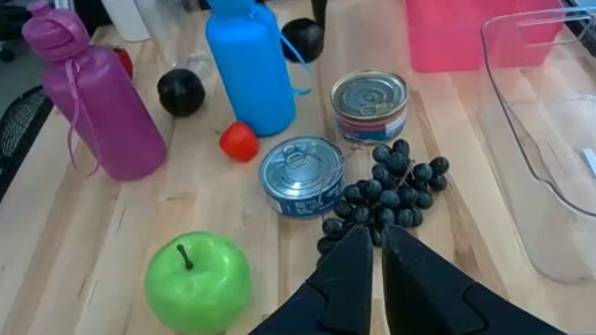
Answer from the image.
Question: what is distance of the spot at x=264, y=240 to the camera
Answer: 42.2 centimetres

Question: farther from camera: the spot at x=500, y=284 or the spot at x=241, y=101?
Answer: the spot at x=241, y=101

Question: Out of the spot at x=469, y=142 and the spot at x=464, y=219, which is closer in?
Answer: the spot at x=464, y=219

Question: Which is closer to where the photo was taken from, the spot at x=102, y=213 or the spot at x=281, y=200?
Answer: the spot at x=281, y=200

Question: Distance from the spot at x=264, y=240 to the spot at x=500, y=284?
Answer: 21.5 centimetres

